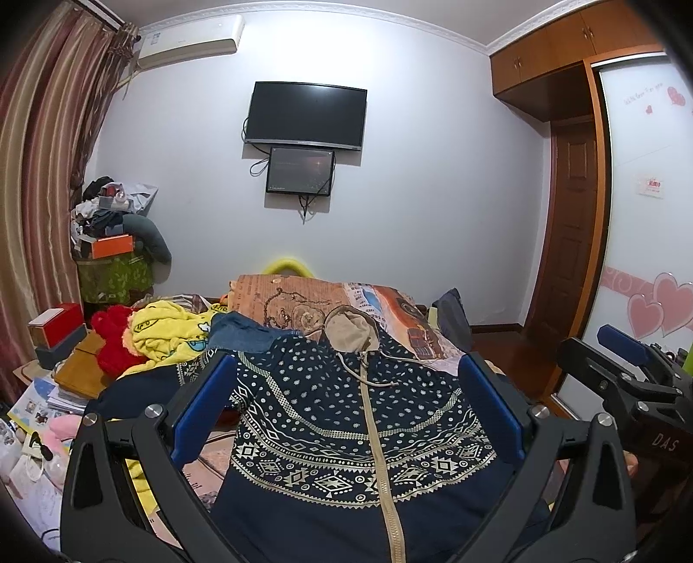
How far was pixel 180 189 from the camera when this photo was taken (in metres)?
1.453

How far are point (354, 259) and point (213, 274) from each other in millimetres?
976

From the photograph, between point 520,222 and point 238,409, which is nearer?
point 238,409

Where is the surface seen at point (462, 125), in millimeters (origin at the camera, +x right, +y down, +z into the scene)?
(855, -1138, 1607)

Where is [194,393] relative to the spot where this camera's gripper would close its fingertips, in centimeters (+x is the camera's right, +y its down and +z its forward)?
(-5.8, 0.9, -4.8)

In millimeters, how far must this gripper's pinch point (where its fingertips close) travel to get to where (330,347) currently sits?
573

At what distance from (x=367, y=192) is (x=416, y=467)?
160.6 centimetres

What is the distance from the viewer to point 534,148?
5.685ft

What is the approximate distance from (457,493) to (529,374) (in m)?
1.762

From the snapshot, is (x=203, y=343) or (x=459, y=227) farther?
(x=459, y=227)

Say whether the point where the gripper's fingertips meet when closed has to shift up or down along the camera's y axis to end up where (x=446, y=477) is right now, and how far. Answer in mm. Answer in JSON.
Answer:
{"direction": "down", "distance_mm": 216}

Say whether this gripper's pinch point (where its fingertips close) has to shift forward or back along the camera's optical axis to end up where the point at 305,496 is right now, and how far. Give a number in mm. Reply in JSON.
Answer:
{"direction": "forward", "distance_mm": 109}

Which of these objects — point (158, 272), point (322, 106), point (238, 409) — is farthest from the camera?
point (158, 272)

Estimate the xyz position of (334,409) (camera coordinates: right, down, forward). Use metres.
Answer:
(-0.024, 0.240, 0.448)

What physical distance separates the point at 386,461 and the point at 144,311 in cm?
69.2

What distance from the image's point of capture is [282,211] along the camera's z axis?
1613 millimetres

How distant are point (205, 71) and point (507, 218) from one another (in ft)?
8.447

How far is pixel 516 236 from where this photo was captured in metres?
1.924

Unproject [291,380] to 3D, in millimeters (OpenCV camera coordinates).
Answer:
(-105, 190, 464)

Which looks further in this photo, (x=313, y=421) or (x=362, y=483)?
(x=313, y=421)

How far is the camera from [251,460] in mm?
319

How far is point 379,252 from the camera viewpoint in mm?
1784

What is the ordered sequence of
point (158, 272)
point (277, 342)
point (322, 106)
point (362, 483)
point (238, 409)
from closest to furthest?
point (362, 483)
point (238, 409)
point (277, 342)
point (322, 106)
point (158, 272)

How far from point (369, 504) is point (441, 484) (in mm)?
88

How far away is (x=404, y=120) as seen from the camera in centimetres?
155.1

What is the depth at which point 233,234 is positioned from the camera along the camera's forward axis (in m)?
1.601

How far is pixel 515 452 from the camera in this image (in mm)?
61
